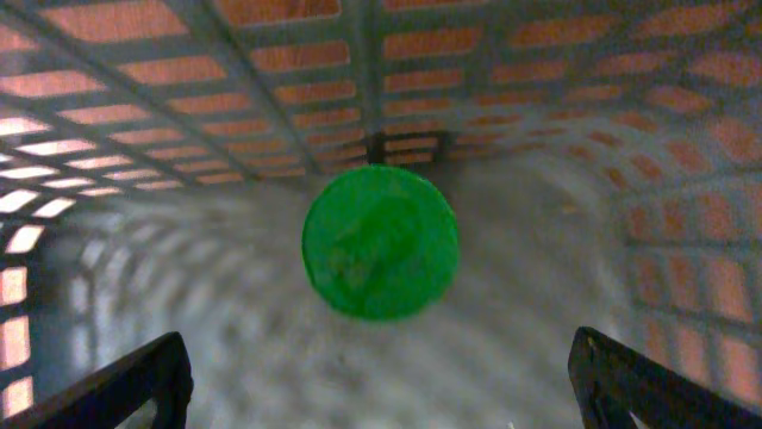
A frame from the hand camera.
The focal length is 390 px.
how far do the fingers have to go forward to get to the green round lid
Options: 0.116 metres | 0.070 metres
Answer: 0.070 metres
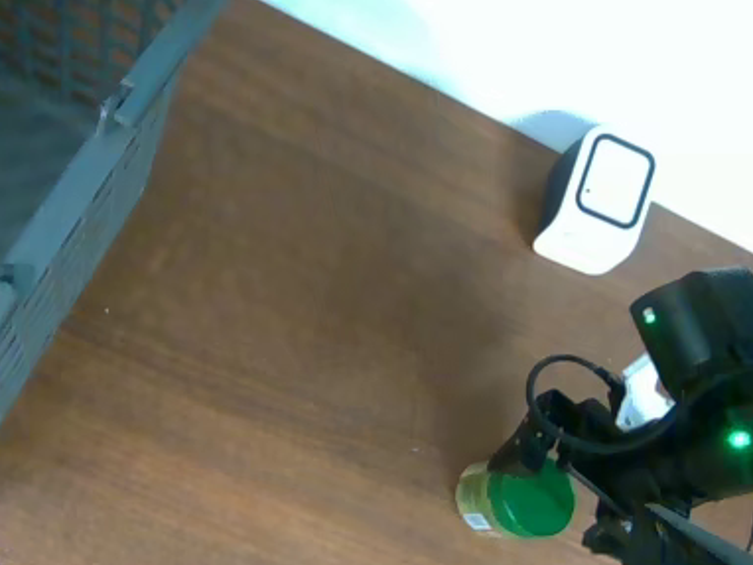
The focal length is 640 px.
how far do the fingers have to go forward to get to the green lid
Options: 0.296 metres | 0.473 metres
Answer: 0.296 metres
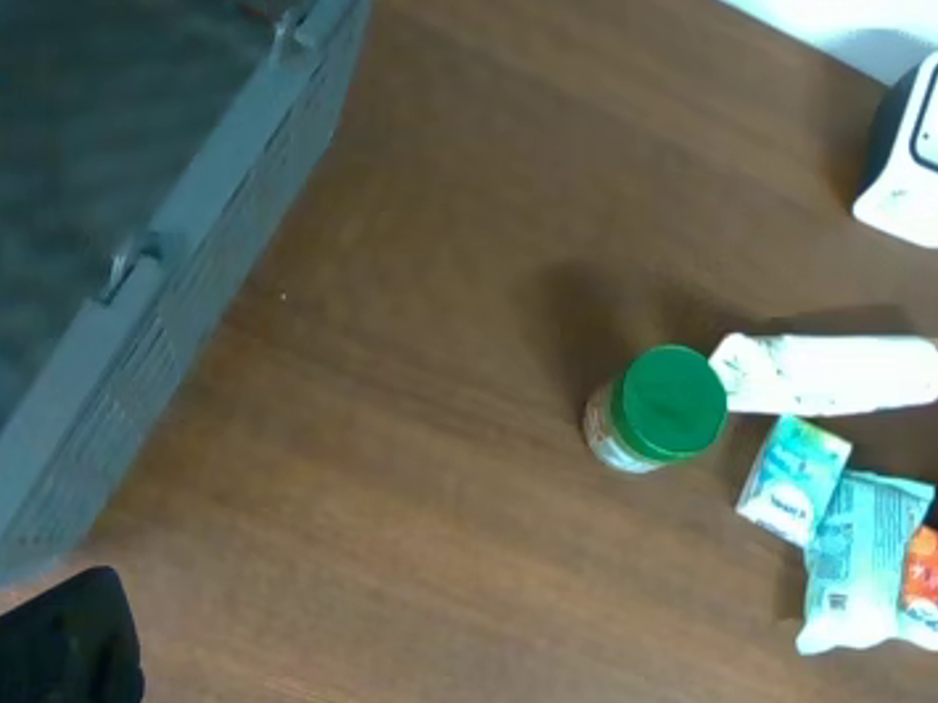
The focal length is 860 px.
how far do the fingers have to go forward to get to the green round lid
Options: 0.359 metres | 0.201 metres | 0.112 metres | 0.063 metres
Answer: 0.359 metres
